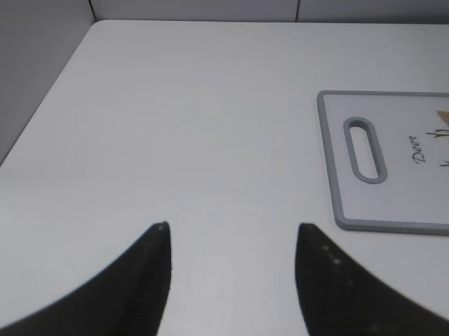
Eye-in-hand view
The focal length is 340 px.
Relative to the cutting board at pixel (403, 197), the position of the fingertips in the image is lower.
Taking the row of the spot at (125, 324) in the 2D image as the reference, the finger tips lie above it.
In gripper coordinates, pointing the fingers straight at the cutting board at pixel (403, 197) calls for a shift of 0.191m right and 0.104m down.
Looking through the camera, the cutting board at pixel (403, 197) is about 0.381m away.
